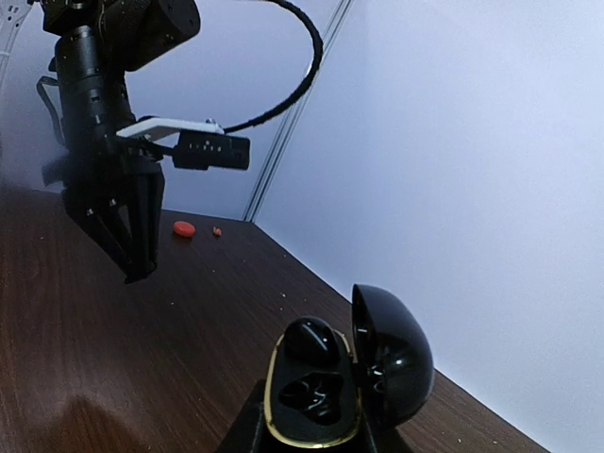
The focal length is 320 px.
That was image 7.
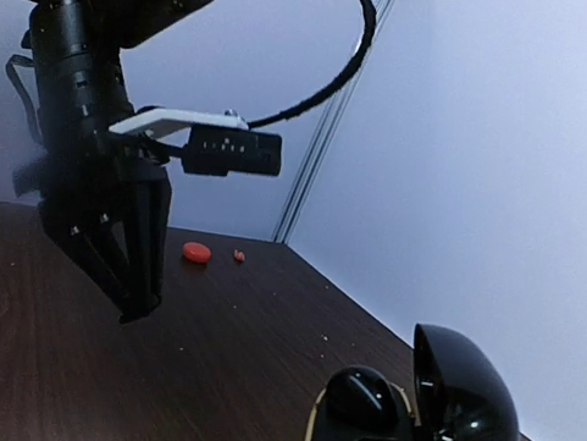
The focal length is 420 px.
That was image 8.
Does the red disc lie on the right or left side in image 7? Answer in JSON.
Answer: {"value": "left"}
